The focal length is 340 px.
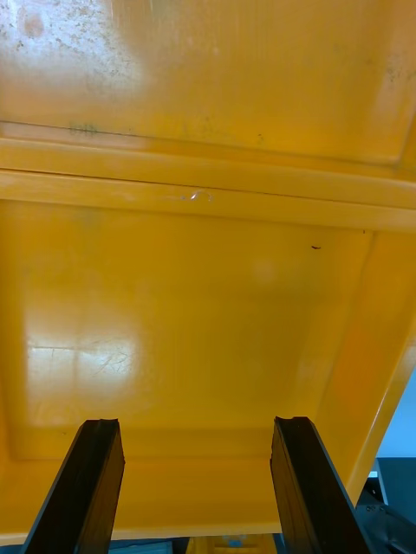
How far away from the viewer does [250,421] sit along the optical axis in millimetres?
342

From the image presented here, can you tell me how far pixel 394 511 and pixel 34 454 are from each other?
0.63m

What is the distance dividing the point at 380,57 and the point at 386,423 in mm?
268

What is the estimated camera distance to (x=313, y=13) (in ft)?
0.69

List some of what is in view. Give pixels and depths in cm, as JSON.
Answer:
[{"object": "yellow bin", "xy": [208, 303], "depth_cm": 28.3}]

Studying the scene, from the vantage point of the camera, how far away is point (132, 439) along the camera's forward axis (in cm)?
33.6

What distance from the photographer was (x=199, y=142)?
0.23m

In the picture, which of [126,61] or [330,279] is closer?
[126,61]

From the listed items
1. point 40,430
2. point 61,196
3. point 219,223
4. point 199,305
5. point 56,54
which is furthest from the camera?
point 40,430

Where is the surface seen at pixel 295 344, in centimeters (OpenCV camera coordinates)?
(8.7, 6.9, 30.9)

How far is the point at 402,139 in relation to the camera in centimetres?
24.5

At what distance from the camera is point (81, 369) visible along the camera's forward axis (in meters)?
0.30

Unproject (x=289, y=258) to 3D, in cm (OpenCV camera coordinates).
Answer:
(7.2, -0.8, 27.5)

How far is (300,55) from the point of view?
21.8 centimetres

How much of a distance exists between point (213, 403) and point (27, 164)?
0.26 m

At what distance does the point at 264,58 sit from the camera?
0.712 ft

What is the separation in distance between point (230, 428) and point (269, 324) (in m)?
0.12

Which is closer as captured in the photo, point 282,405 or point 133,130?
point 133,130
